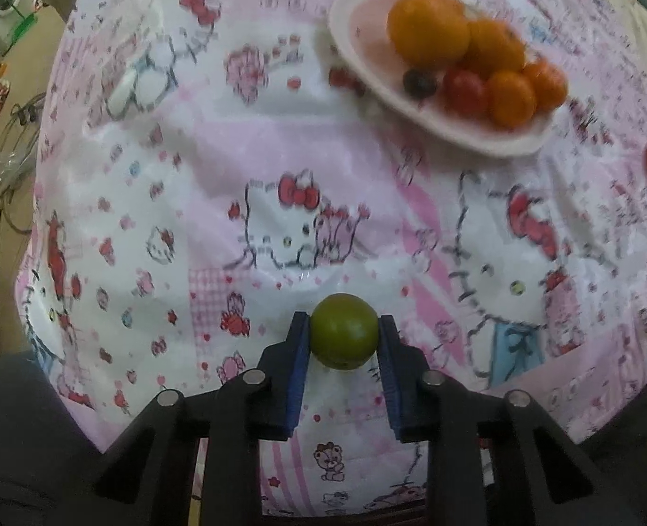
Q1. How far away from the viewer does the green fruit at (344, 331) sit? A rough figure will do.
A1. 111 mm

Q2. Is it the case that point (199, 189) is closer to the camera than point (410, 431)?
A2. no

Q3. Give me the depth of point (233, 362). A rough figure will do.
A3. 133 mm

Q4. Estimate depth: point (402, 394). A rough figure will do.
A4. 75 mm

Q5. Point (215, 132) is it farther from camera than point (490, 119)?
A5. no

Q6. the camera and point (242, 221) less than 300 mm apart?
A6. yes

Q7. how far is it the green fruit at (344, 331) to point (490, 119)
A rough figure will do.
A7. 185 mm

